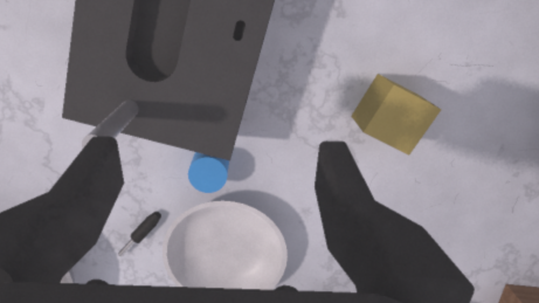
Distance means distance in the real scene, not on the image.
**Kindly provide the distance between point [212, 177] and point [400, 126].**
~4 inches

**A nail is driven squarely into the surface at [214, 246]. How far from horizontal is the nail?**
~90°

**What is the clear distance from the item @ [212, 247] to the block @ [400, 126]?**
~3 inches

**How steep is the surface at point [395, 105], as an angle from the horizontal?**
~0°

